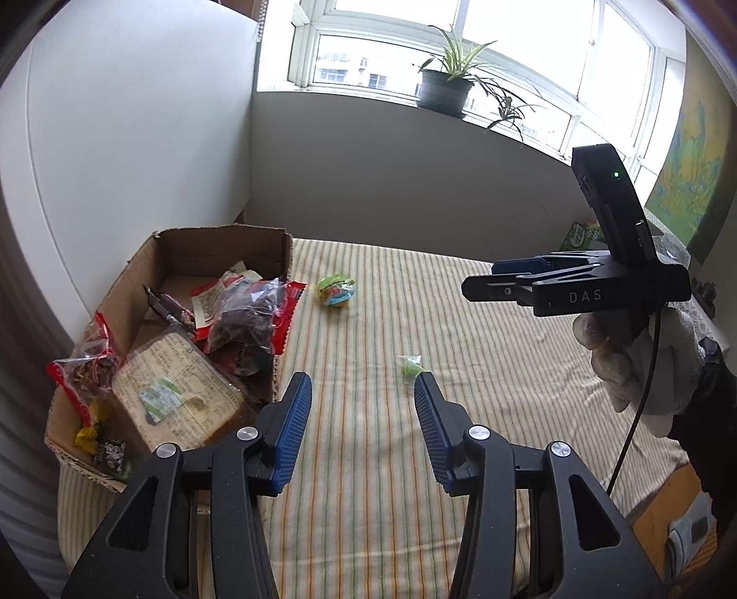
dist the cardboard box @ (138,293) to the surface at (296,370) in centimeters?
18.4
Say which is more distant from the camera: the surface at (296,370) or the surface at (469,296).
surface at (296,370)
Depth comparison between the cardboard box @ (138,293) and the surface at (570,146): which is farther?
surface at (570,146)
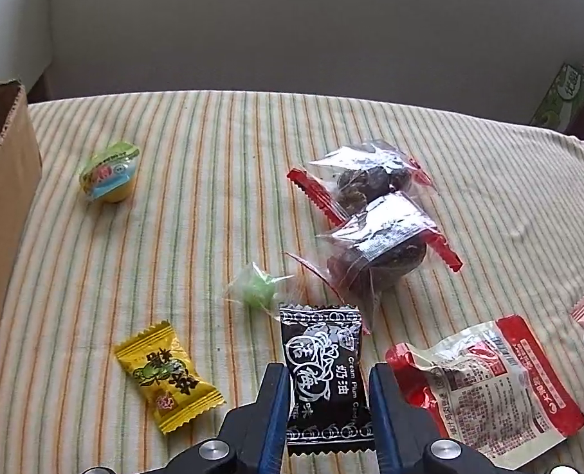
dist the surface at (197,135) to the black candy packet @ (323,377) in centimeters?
19.4
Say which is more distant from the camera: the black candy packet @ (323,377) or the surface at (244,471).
black candy packet @ (323,377)
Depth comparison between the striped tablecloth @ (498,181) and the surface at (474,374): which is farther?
striped tablecloth @ (498,181)
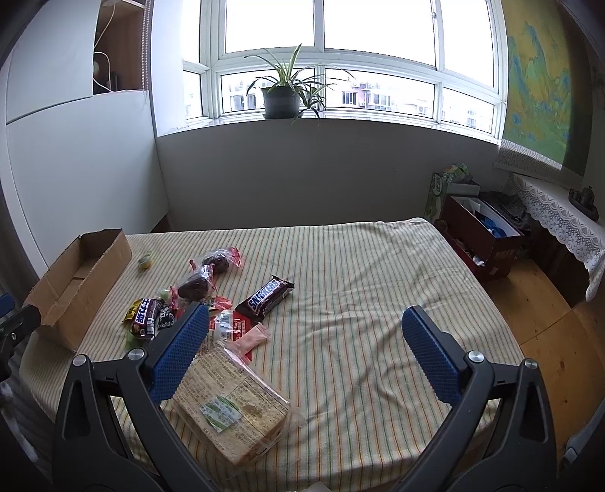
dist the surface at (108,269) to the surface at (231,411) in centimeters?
32.9
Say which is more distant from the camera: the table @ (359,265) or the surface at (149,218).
surface at (149,218)
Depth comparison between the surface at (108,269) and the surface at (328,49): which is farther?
surface at (328,49)
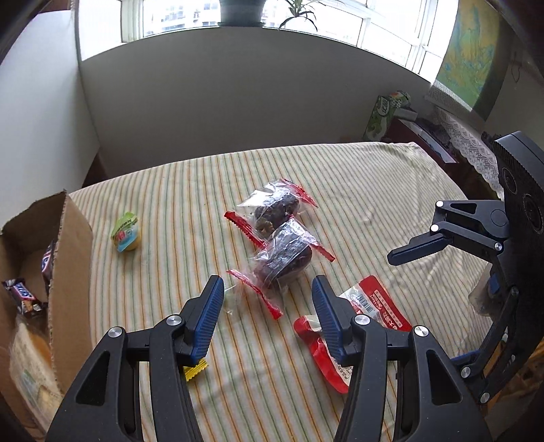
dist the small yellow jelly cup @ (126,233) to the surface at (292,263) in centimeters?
15.1
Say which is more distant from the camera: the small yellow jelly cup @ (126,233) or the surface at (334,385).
small yellow jelly cup @ (126,233)
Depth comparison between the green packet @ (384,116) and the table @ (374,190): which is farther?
green packet
